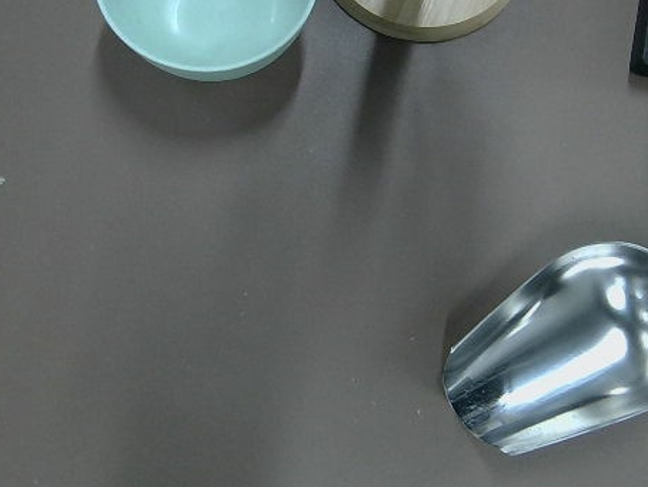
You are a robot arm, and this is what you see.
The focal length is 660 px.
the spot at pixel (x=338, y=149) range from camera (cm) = 42.8
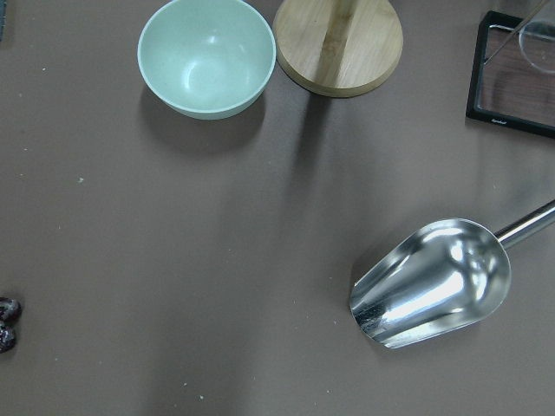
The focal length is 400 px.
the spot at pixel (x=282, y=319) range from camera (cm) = 39.0
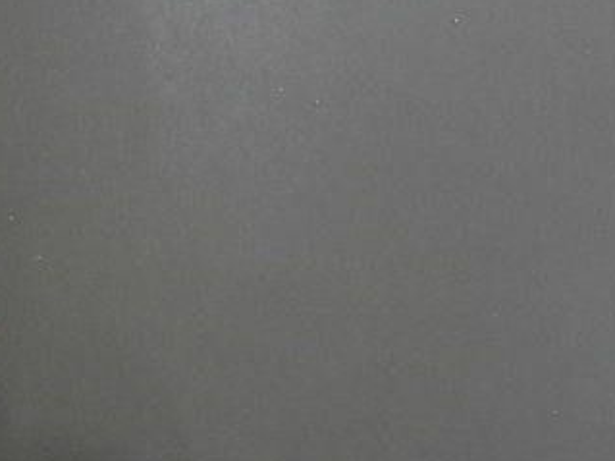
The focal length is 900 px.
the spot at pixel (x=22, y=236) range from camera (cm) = 28.9
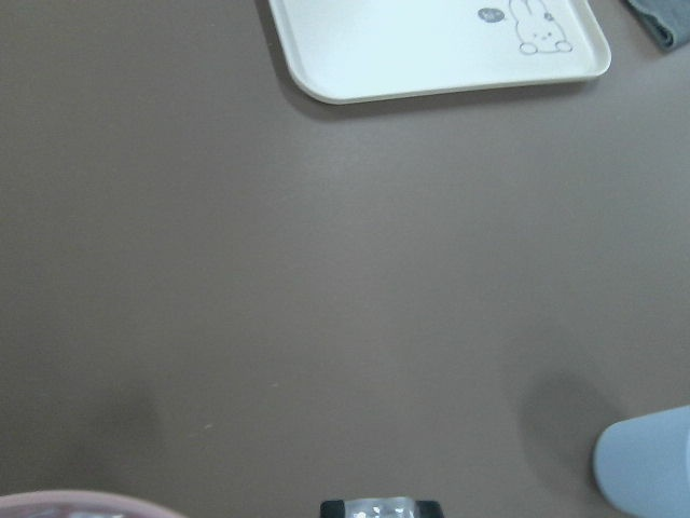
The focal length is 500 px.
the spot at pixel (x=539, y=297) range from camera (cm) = 36.8
